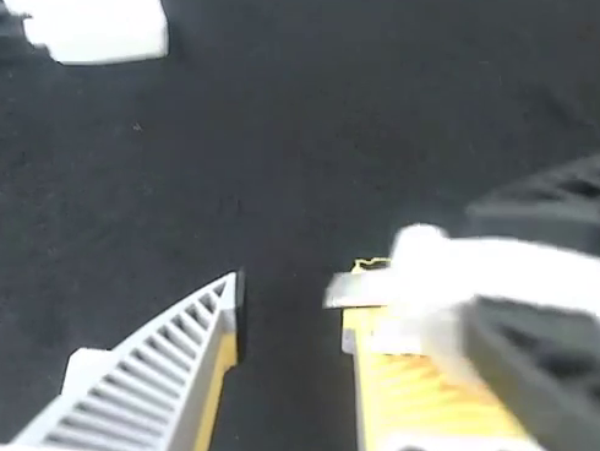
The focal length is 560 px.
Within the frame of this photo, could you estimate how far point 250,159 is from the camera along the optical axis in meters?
0.243

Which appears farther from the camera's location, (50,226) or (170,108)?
(170,108)

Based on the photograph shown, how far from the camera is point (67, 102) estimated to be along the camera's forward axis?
0.785ft

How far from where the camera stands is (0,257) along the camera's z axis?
20.4cm

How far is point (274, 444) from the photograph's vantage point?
194mm

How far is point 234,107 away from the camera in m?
0.254

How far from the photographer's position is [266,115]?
0.255 meters

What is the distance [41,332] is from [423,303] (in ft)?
0.511

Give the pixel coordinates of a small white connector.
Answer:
[437,272]

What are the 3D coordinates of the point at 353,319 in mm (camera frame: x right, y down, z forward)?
(11, 19, 116)

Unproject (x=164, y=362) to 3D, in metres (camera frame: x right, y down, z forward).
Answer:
(-0.024, 0.024, 0.098)

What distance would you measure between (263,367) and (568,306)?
138 mm

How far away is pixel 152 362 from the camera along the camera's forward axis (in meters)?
0.098

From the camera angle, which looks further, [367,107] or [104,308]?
[367,107]

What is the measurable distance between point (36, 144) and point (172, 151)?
0.184 ft

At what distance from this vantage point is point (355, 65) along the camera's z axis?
0.912 feet

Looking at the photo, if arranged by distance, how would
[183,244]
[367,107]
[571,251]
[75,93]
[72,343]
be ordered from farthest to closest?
[367,107], [75,93], [183,244], [72,343], [571,251]
